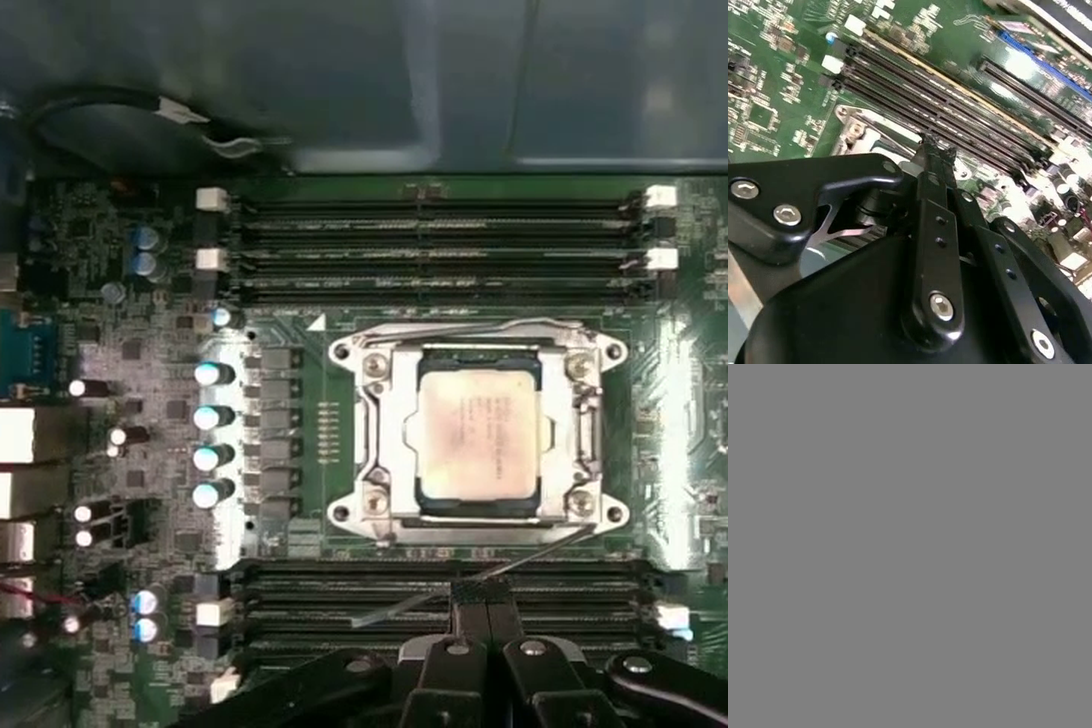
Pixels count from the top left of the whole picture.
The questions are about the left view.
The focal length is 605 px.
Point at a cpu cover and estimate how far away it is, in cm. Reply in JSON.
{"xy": [393, 398], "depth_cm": 20.3}
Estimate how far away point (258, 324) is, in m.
0.21
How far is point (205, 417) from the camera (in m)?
0.20
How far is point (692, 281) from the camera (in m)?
0.21
